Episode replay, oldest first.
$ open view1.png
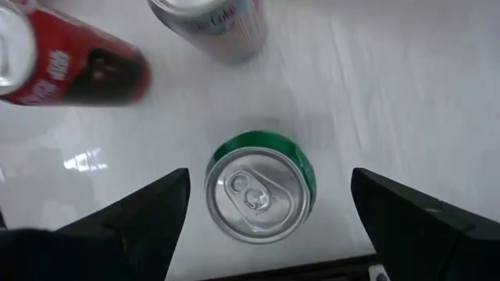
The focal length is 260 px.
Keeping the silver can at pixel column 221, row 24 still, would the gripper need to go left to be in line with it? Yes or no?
yes
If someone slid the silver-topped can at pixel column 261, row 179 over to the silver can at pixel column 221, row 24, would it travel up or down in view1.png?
up
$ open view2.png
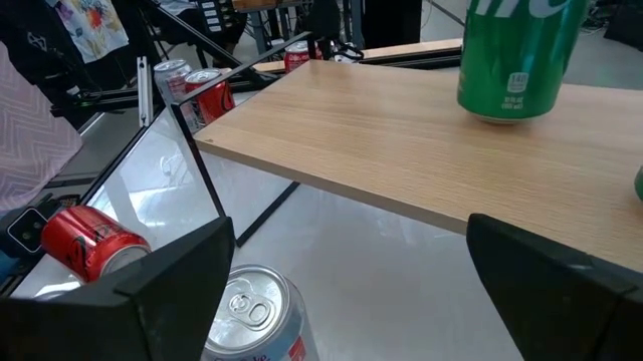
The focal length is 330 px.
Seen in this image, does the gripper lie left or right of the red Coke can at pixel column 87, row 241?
right
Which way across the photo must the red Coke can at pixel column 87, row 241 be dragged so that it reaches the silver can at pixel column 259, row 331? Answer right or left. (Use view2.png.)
right
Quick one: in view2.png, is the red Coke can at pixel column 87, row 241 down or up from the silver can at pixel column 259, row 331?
up
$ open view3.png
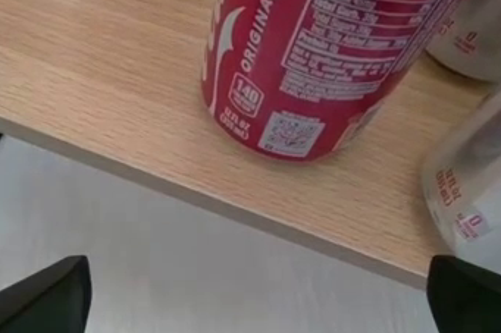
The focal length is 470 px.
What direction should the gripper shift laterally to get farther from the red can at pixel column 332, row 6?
left
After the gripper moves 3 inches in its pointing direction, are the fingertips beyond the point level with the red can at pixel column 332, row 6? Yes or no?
yes
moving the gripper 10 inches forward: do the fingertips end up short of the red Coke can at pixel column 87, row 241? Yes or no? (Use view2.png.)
no
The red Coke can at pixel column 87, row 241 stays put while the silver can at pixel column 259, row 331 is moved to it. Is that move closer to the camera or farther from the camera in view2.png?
farther
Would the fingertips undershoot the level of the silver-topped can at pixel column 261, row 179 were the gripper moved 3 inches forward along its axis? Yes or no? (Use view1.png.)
no
